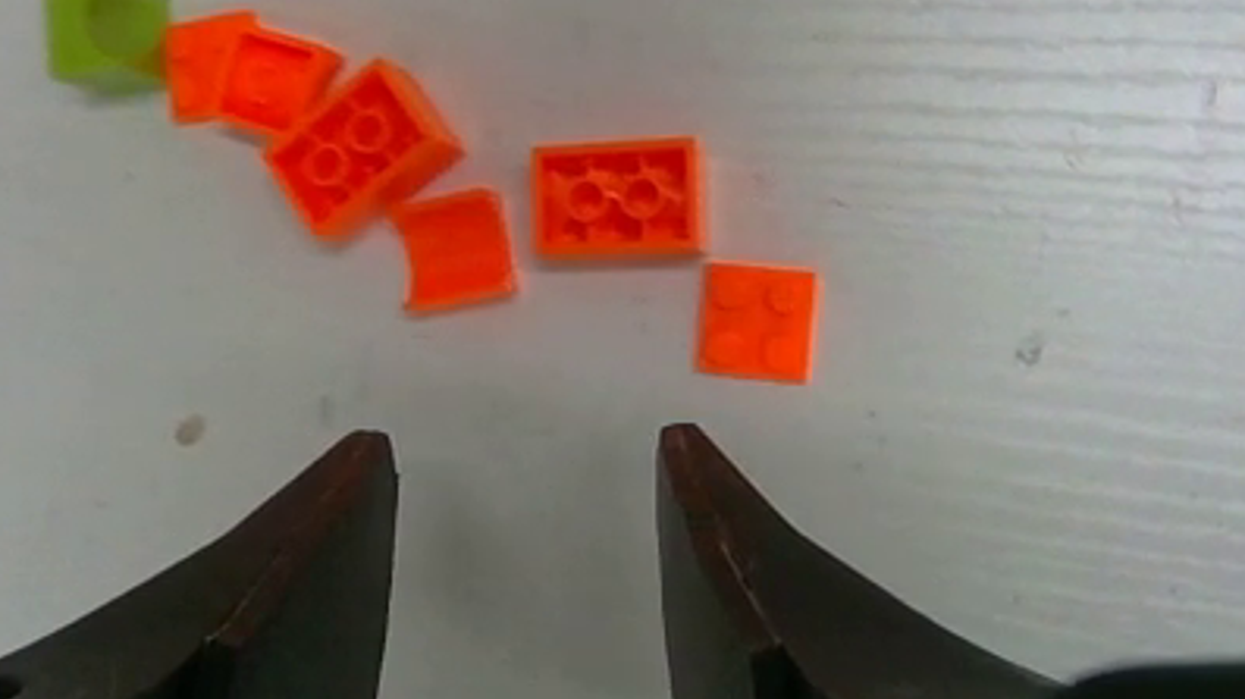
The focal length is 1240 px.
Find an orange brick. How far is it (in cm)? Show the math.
Location: (760, 308)
Opposite edges: (700, 316), (812, 326)
Span in the image = √((812 - 700)² + (326 - 316)²) = 112 px
Physical span ≈ 1.6 cm
Distance = focal length × physical span / span in the image = 1240 × 1.6 / 112 = 17.7 cm
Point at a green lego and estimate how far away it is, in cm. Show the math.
Location: (105, 32)
Opposite edges: (48, 31), (164, 31)
Span in the image = 164 - 48 = 116 px
Physical span ≈ 1.8 cm
Distance = focal length × physical span / span in the image = 1240 × 1.8 / 116 = 19.2 cm
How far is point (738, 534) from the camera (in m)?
0.105
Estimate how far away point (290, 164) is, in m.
0.187
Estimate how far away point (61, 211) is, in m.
0.209
